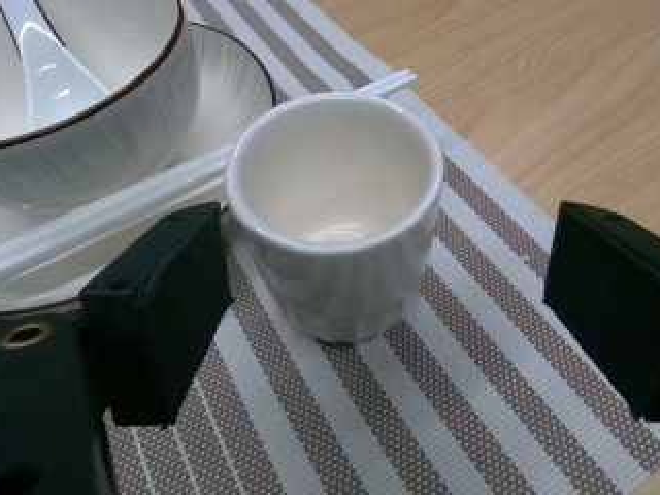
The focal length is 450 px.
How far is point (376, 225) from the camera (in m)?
0.18
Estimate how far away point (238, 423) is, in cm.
15.8
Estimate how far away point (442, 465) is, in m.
0.15
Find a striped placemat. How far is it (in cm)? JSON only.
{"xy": [465, 407], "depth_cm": 15.8}
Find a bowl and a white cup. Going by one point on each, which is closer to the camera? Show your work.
Bowl: at (15, 168), depth ≈ 14.1 cm
White cup: at (335, 172), depth ≈ 16.7 cm
Compare the depths: 14.1 < 16.7
Closer to the camera: bowl
